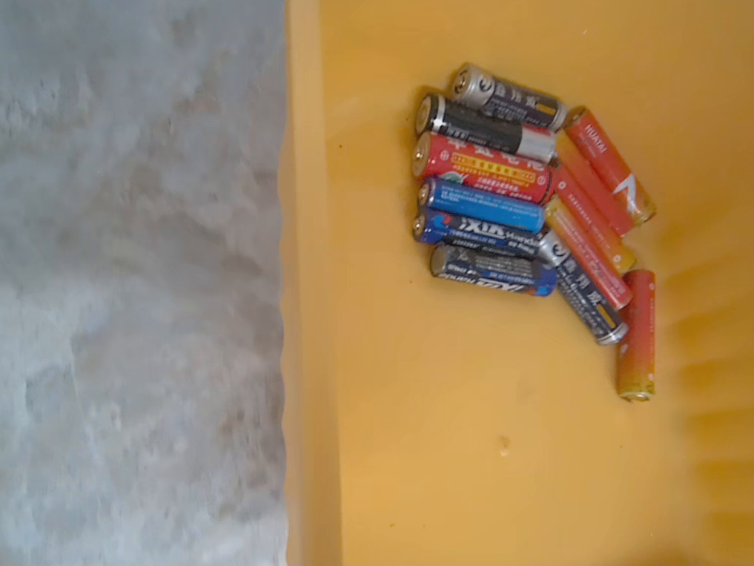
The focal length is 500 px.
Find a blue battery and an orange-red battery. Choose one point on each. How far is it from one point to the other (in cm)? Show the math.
Blue battery: at (446, 196), depth ≈ 18.7 cm
Orange-red battery: at (584, 132), depth ≈ 20.4 cm
Gap across the image ≈ 6.7 cm
Depth gap = 20.4 - 18.7 = 1.7 cm
Distance = √(gap across the image² + depth gap²) = √(6.7² + 1.7²) = 6.9 cm
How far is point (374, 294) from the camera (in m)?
0.19
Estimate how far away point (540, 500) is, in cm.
19.2
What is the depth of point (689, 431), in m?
0.21
